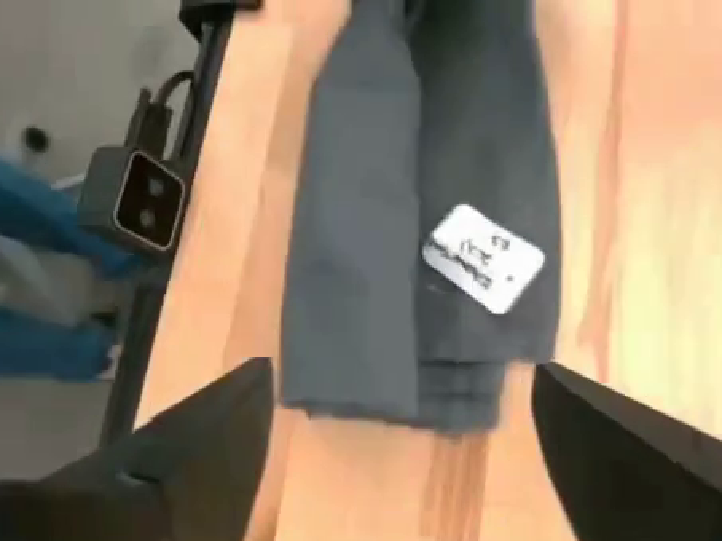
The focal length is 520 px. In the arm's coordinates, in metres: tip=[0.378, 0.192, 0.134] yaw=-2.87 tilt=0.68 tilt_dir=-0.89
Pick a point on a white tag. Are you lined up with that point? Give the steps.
White tag: at (486, 257)
Going straight down, the gripper lands at: (477, 404)
Gap right in the picture ≈ 0.009 m
Gap up in the picture ≈ 0.068 m
Picture right, in the arm's axes = (cos(yaw), sin(yaw)) = (cos(-2.87), sin(-2.87)) = (-0.963, -0.268)
Picture up, in the arm's axes = (-sin(yaw), cos(yaw)) = (0.268, -0.963)
Move = gap right × picture right + gap up × picture up = 0.009 × (-0.963, -0.268) + 0.068 × (0.268, -0.963) = (0.010, -0.068) m
New position = tip + move = (0.378, 0.192) + (0.010, -0.068) = (0.388, 0.124) m
Length of the move = √(0.010² + (-0.068)²) = 0.069 m
Lined up (within 0.02 m)? 0.069 ≥ 0.02, so no
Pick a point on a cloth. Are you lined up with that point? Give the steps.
Cloth: at (429, 130)
Going straight down, the gripper lands at: (477, 404)
Gap right in the picture ≈ -0.016 m
Gap up in the picture ≈ 0.139 m
Picture right, in the arm's axes = (cos(yaw), sin(yaw)) = (cos(-2.87), sin(-2.87)) = (-0.963, -0.268)
Picture up, in the arm's axes = (-sin(yaw), cos(yaw)) = (0.268, -0.963)
Move = gap right × picture right + gap up × picture up = -0.016 × (-0.963, -0.268) + 0.139 × (0.268, -0.963) = (0.053, -0.130) m
New position = tip + move = (0.378, 0.192) + (0.053, -0.130) = (0.431, 0.062) m
Length of the move = √(0.053² + (-0.130)²) = 0.140 m
Lined up (within 0.02 m)? 0.140 ≥ 0.02, so no
